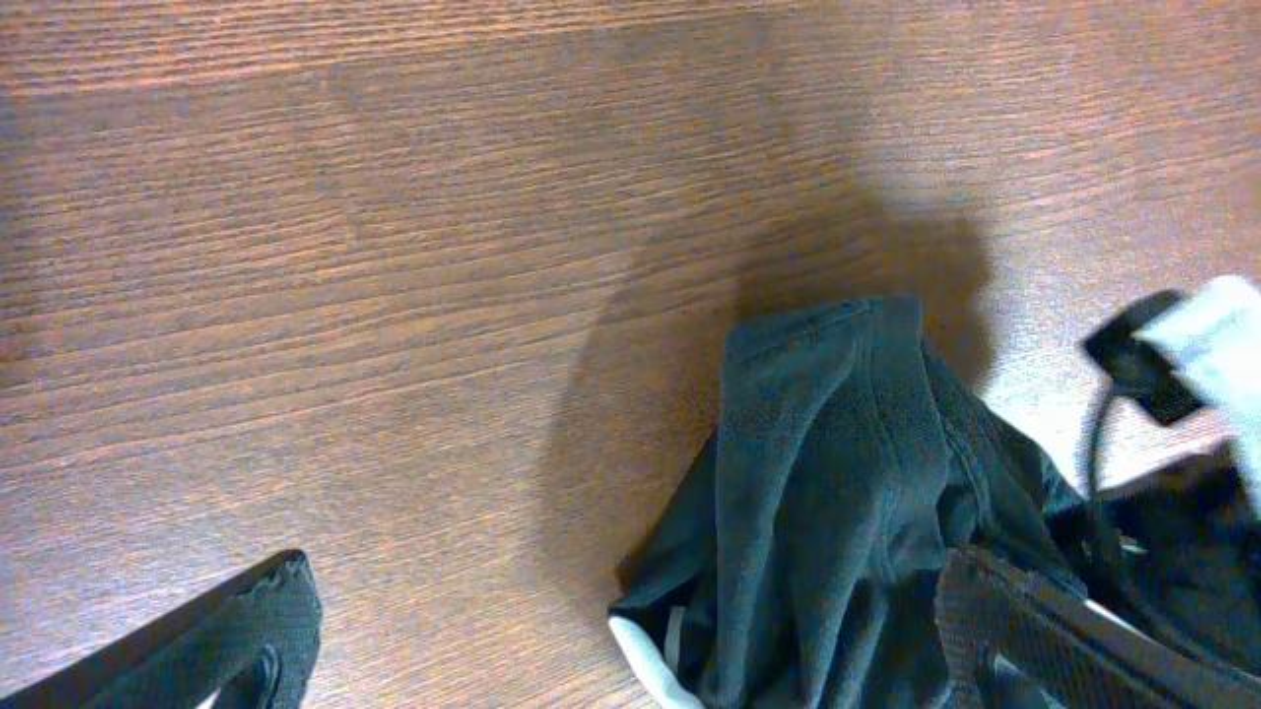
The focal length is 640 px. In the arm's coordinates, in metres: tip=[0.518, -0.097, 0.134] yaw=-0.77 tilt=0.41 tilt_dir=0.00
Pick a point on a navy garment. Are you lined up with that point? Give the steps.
Navy garment: at (860, 471)
Going straight down, the gripper lands at: (510, 385)
Error right in the picture ≈ 0.109 m
Error up in the picture ≈ -0.025 m
Picture right, in the arm's axes = (cos(yaw), sin(yaw)) = (cos(-0.77), sin(-0.77)) = (0.718, -0.696)
Picture up, in the arm's axes = (-sin(yaw), cos(yaw)) = (0.696, 0.718)
Move = error right × picture right + error up × picture up = 0.109 × (0.718, -0.696) + (-0.025) × (0.696, 0.718) = (0.061, -0.094) m
Goal = tip + move = (0.518, -0.097) + (0.061, -0.094) = (0.579, -0.191) m
Length of the move = √(0.061² + (-0.094)²) = 0.112 m
Lined up (within 0.02 m)? 0.112 ≥ 0.02, so no
